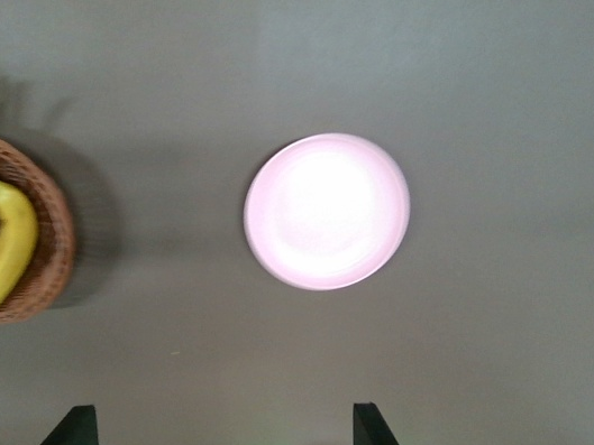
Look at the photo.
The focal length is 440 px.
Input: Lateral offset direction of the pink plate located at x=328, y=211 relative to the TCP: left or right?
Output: Right
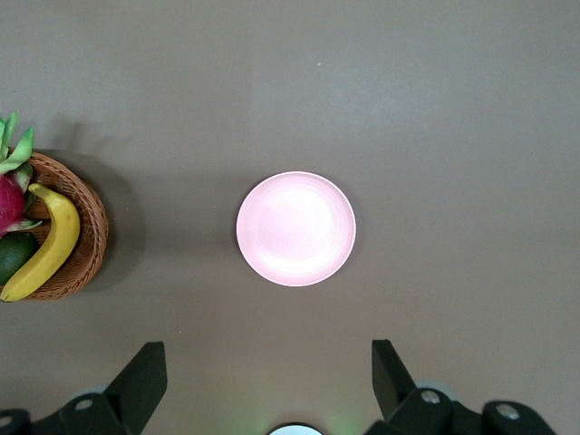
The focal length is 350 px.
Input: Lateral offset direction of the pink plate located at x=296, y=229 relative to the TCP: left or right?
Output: Right
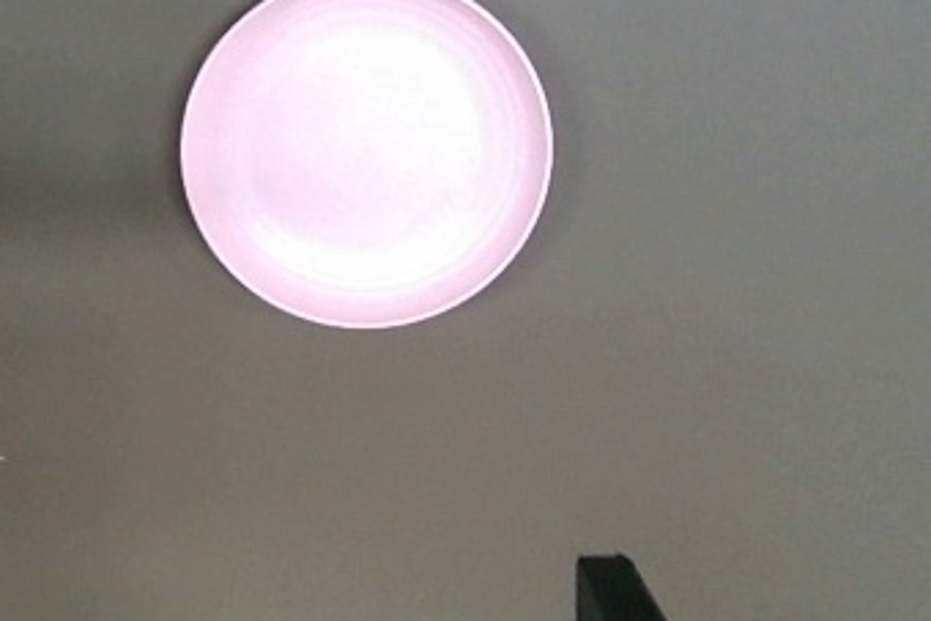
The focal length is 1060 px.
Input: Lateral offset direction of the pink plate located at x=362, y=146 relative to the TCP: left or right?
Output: Right
